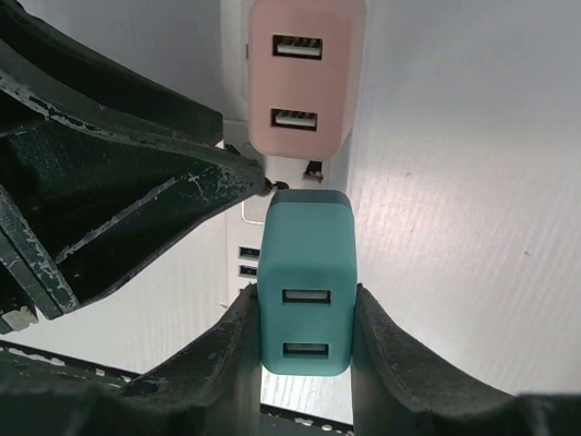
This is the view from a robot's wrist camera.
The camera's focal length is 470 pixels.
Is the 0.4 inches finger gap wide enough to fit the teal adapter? No
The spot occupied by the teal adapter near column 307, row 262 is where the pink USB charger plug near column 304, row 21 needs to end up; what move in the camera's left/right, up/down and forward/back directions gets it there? 0 inches right, 2 inches down, 0 inches forward
